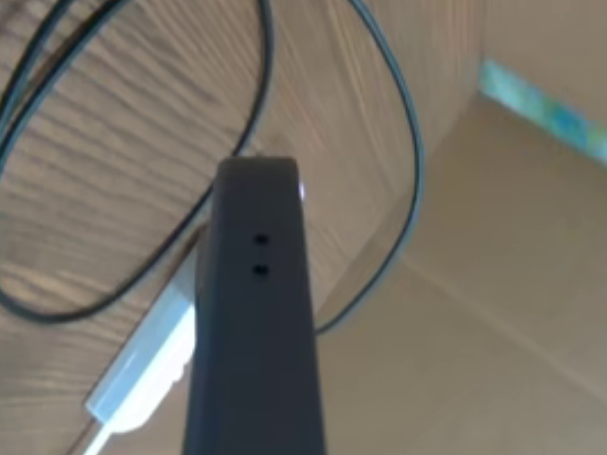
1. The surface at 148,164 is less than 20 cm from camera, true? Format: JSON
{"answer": false}
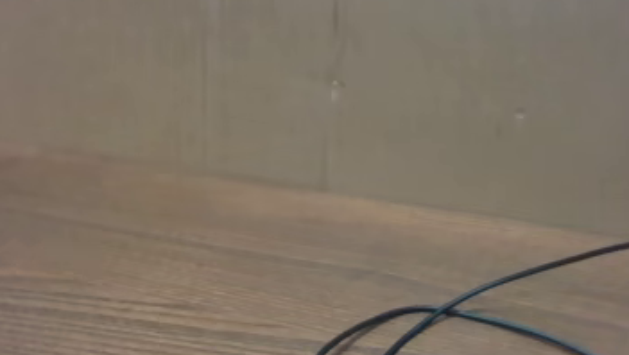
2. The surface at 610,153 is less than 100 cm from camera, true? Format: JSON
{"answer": true}
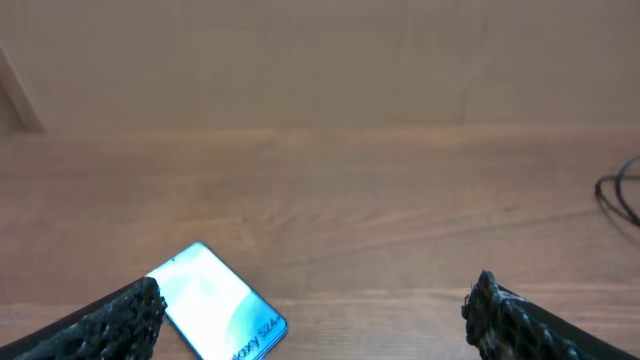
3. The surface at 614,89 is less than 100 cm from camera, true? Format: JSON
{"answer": true}
